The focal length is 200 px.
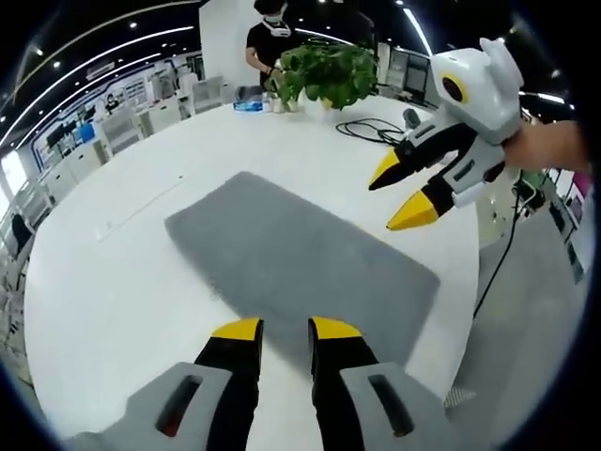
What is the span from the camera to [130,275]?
0.219m

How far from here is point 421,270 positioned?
231 millimetres

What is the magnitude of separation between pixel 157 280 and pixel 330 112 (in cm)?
71.6

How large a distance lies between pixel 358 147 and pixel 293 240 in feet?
1.177

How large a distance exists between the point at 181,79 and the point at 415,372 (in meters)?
3.714

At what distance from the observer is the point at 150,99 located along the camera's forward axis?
2048 millimetres

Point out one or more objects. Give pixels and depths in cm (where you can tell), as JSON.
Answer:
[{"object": "person", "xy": [268, 38]}, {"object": "plant", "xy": [324, 73], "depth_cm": 47.9}, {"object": "grey towel", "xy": [296, 265], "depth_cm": 24.3}, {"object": "cable", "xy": [371, 127]}]

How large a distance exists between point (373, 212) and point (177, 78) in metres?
3.581

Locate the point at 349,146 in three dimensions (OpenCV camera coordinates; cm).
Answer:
(14.6, -22.3, 48.5)

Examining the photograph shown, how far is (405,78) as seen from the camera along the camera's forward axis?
13.268 feet

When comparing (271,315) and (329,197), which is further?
(329,197)

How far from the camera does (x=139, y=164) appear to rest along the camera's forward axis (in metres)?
0.475

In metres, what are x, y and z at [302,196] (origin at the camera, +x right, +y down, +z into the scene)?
(0.013, -0.056, 0.333)

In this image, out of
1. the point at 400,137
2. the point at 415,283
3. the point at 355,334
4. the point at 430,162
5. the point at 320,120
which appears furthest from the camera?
the point at 320,120

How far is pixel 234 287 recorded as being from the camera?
0.221 metres

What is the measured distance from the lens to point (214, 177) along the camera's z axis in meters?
0.382

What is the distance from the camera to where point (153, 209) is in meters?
0.316

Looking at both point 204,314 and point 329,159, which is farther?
point 329,159
